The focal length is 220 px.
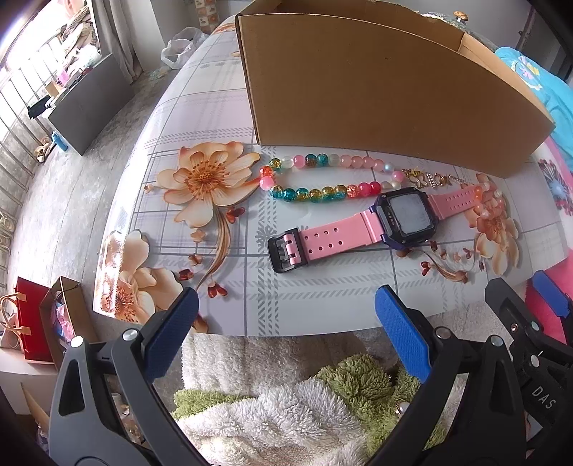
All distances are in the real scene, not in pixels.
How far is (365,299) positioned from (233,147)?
0.536 feet

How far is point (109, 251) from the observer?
0.155 metres

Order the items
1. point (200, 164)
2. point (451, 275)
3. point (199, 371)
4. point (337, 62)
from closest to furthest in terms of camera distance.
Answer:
point (337, 62), point (451, 275), point (200, 164), point (199, 371)

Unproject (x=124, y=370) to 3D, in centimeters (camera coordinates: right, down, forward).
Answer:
(-5.3, 4.6, 4.5)

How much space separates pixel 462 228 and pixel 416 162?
0.079 metres

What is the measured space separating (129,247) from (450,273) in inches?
10.43

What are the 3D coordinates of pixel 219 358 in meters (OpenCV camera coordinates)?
(-0.074, 0.140, 0.199)

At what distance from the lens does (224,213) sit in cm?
16.3

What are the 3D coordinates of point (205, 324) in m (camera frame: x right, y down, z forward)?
(-0.056, 0.065, 0.130)

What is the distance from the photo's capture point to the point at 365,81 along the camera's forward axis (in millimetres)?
124

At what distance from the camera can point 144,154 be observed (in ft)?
0.600

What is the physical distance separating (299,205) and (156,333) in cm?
12.9

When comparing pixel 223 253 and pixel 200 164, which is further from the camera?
pixel 200 164

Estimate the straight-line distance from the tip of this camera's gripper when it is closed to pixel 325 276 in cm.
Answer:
2.7

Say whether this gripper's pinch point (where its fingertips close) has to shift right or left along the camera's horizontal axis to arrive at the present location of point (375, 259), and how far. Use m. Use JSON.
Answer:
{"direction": "right", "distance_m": 0.061}

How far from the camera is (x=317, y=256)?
144 mm

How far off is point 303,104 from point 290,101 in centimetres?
1.0

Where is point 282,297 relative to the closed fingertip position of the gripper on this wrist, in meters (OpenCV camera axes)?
(-0.004, 0.009, 0.006)

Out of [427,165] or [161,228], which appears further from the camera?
[427,165]

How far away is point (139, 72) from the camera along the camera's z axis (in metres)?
1.099

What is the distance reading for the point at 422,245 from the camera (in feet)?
0.490

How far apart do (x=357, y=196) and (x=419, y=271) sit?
76mm

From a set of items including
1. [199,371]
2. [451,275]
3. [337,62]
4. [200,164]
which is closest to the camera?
[337,62]

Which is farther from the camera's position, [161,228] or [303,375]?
[303,375]

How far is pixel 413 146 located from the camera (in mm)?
176

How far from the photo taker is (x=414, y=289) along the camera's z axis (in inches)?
5.29

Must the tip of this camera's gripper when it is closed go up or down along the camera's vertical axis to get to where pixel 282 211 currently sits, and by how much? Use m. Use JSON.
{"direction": "up", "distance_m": 0.047}
